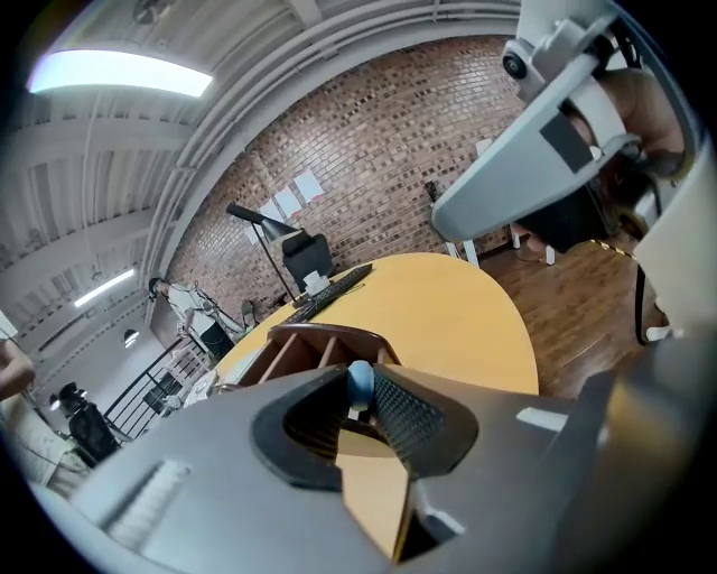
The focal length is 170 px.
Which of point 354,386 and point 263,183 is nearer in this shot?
point 354,386

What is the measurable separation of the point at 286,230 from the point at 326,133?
1.448m

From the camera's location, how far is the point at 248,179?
1628mm

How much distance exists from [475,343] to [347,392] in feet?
0.581

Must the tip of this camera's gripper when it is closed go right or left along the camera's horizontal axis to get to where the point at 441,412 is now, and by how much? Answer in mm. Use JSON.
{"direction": "right", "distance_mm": 23}

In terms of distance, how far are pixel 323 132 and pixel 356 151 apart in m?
0.414

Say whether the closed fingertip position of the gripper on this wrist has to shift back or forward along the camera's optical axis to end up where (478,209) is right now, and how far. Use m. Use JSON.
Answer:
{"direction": "back", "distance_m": 0.050}

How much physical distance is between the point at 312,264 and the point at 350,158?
110.8cm

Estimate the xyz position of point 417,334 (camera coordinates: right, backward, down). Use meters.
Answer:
(0.093, -0.254, 0.080)

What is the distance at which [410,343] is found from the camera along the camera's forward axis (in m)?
0.246

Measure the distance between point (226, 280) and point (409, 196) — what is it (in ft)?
9.505

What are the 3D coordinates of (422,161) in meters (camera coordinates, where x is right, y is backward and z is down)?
(0.612, -1.347, -1.171)

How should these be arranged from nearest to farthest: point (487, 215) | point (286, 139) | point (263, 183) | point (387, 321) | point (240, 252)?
point (487, 215), point (387, 321), point (286, 139), point (263, 183), point (240, 252)

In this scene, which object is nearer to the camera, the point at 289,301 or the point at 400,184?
the point at 400,184

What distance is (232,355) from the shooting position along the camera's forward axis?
573 millimetres

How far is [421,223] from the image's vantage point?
1.605m

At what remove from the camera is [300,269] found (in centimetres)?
161.6

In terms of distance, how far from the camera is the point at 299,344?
0.197 m

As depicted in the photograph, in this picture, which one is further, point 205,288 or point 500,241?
point 205,288

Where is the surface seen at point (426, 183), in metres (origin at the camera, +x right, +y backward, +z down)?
(0.653, -1.427, -0.981)

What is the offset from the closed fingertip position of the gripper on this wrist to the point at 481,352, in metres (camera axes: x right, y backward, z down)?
(0.140, -0.060, 0.029)

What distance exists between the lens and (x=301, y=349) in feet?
0.645

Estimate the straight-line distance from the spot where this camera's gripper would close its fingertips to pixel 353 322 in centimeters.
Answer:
28.1

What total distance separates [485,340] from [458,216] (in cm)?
18.9

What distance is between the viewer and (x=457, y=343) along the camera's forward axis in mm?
200

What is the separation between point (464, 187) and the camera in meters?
0.057

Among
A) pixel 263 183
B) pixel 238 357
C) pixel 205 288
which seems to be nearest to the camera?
pixel 238 357
